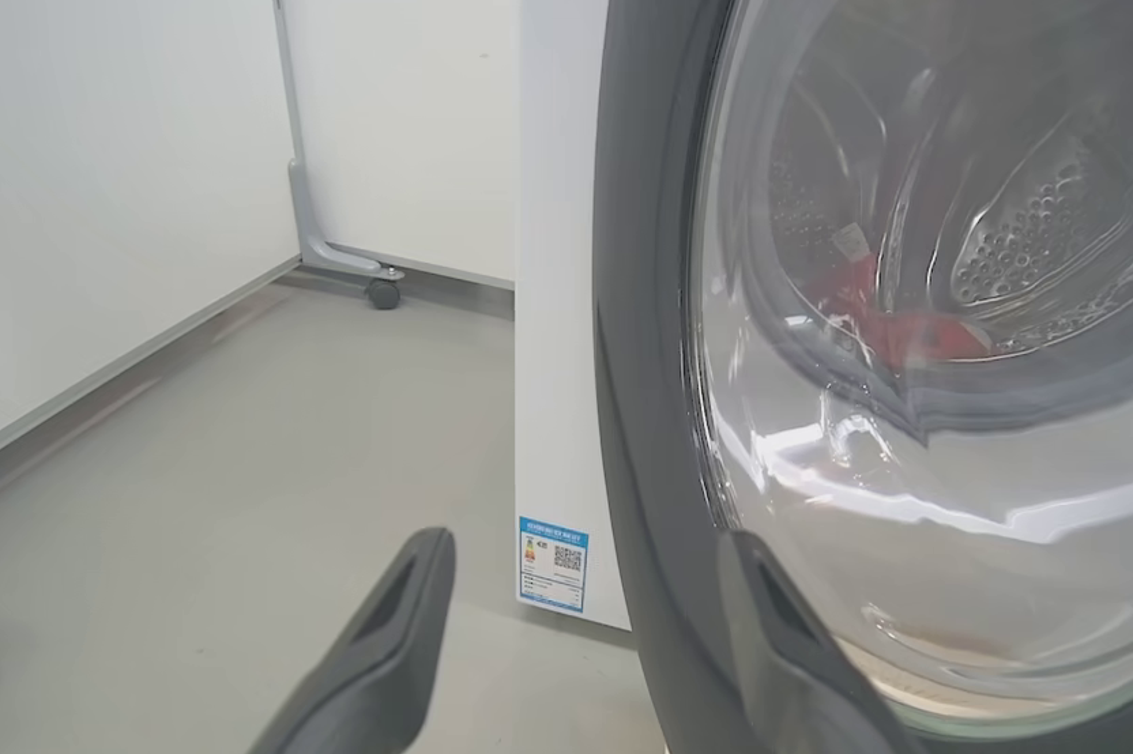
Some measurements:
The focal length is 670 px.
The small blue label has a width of 6.1cm.
